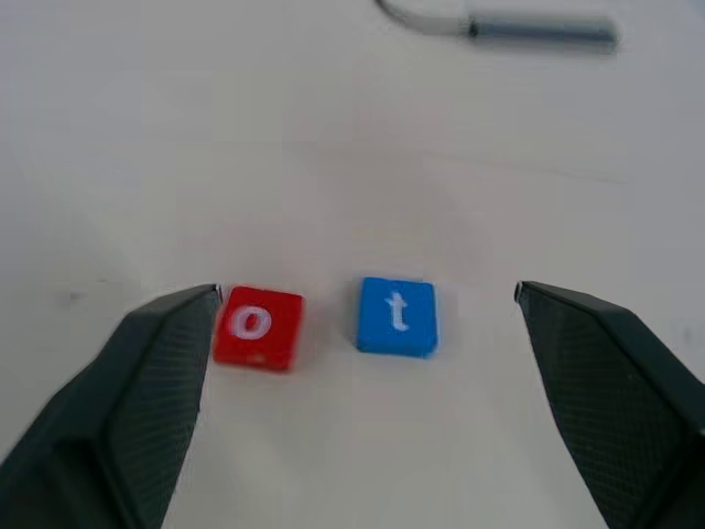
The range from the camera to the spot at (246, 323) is 0.172 m.
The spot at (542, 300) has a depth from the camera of 0.093 m.
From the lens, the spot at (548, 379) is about 0.089 m away.
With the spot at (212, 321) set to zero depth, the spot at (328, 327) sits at 0.091 m.
